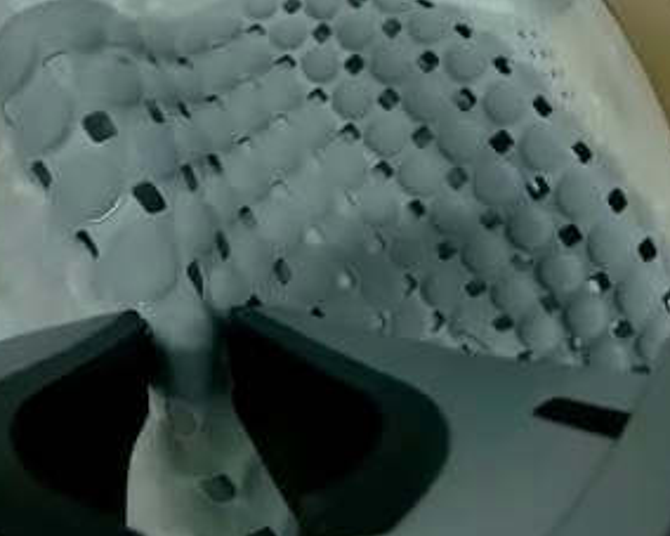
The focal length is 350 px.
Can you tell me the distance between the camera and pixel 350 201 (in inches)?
6.22

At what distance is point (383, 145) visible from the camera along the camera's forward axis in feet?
0.531

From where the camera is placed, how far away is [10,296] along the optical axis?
102mm

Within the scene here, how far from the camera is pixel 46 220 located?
0.110 meters
